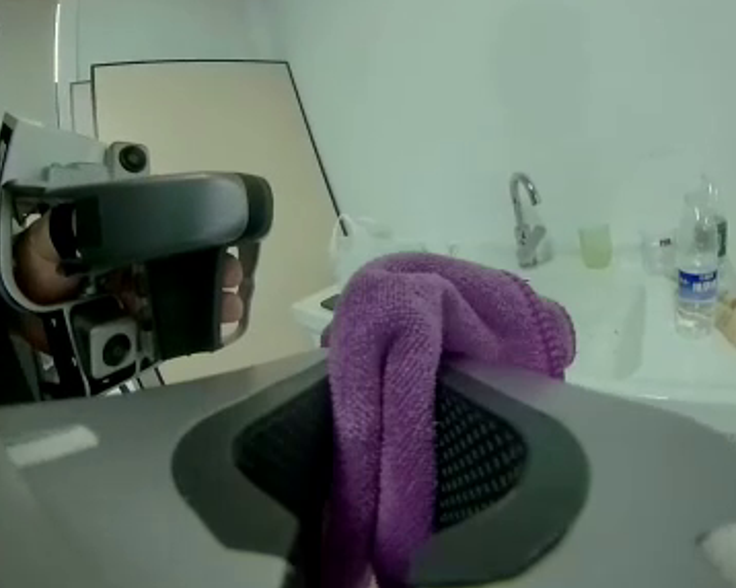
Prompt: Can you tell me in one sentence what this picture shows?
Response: A gripper holds a folded purple cloth in front of a white sink with a chrome faucet, a cup and plastic bottles, while a hand grips a dark handheld device on the left.

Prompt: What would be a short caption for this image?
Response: Purple cloth held near a sink

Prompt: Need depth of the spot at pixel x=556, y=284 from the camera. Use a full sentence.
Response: The photo places the spot at pixel x=556, y=284 at a depth of 70.1 centimeters.

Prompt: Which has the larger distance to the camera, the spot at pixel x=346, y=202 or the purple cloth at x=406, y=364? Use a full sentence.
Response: As for the spot at pixel x=346, y=202 and the purple cloth at x=406, y=364, the farther away is the spot at pixel x=346, y=202.

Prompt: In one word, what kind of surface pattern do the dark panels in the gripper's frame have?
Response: Mesh

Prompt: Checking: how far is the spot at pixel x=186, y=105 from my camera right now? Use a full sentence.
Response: In camera coordinates, the spot at pixel x=186, y=105 has a depth of 103.8 centimeters.

